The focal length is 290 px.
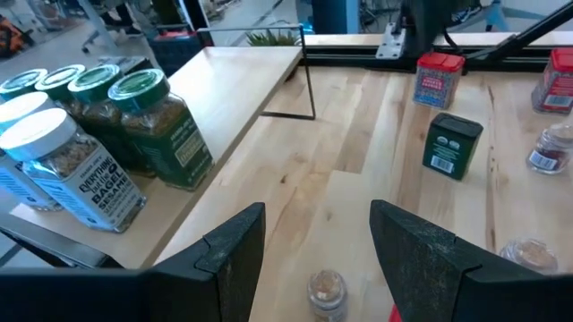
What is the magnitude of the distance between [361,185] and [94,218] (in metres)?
0.335

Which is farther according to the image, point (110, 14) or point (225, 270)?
point (110, 14)

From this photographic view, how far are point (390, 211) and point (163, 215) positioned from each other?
0.756 ft

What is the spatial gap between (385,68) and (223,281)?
2.217 feet

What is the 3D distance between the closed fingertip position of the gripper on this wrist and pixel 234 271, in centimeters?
4.8

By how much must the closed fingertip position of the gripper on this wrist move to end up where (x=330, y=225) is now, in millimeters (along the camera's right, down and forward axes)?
(48, 66, 287)

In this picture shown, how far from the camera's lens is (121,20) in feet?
12.488

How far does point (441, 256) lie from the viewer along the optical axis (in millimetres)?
64

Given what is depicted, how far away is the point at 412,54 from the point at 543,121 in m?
0.277

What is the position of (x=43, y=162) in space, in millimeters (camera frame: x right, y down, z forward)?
(-171, -1, 200)

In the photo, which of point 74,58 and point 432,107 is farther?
point 74,58

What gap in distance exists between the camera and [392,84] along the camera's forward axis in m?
0.607

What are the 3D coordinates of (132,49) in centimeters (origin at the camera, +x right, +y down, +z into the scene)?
(-183.9, -135.3, 340.4)

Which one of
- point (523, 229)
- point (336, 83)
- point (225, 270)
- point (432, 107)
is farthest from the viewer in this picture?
point (336, 83)

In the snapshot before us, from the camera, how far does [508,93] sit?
1.709 ft

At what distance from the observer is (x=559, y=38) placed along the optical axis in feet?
1.944

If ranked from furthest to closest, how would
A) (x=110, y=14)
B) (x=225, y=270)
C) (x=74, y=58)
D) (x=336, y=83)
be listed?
(x=110, y=14), (x=74, y=58), (x=336, y=83), (x=225, y=270)

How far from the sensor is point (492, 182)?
397 mm

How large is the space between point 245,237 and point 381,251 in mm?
46

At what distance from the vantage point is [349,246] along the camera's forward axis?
0.370 m

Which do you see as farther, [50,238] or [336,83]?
[336,83]

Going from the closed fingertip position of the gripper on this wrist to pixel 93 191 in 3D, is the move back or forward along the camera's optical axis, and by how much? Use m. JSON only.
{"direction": "forward", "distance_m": 0.116}

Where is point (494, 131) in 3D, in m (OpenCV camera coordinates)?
(0.331, -0.051, 0.461)

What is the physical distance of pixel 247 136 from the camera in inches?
22.61

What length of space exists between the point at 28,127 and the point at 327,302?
0.280 meters

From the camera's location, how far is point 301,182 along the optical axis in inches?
18.19

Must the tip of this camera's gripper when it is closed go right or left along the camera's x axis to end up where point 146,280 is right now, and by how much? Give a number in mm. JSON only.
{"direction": "left", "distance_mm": 27}
